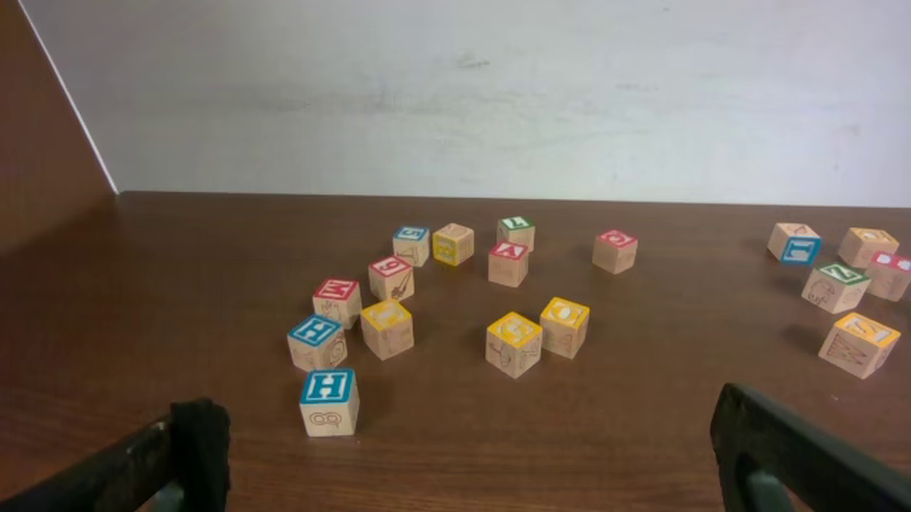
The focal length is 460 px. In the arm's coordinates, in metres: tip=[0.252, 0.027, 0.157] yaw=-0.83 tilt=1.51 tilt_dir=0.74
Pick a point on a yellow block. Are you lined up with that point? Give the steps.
Yellow block: at (514, 327)
Spot straight below the gripper: below the image
Offset right in the image ≈ 0.040 m
Offset up in the image ≈ 0.202 m
Image right, in the arm's axes = (cos(yaw), sin(yaw)) = (cos(-0.83), sin(-0.83)) = (0.675, -0.738)
Image up, in the arm's axes = (-sin(yaw), cos(yaw)) = (0.738, 0.675)
Move = offset right · image right + offset up · image up = 0.040 · (0.675, -0.738) + 0.202 · (0.738, 0.675) = (0.176, 0.107) m
Goal = tip + move = (0.252, 0.027) + (0.176, 0.107) = (0.428, 0.134) m
Length of the move = √(0.176² + 0.107²) = 0.206 m
Lined up (within 0.02 m)? 0.206 ≥ 0.02, so no
